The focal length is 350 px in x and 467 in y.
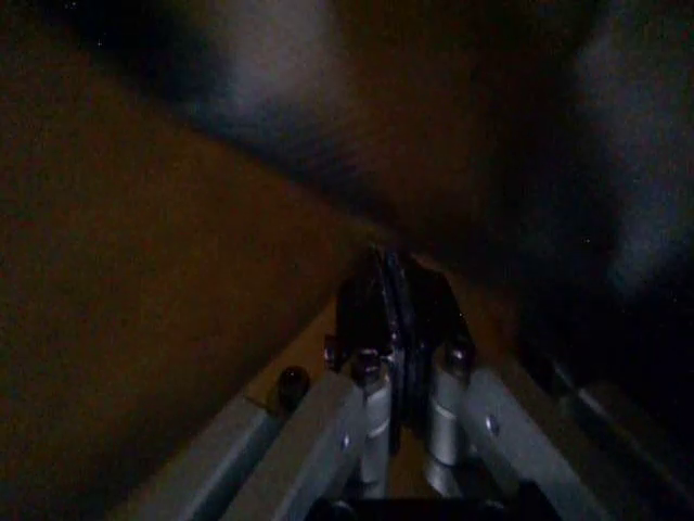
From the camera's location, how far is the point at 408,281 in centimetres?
12.1
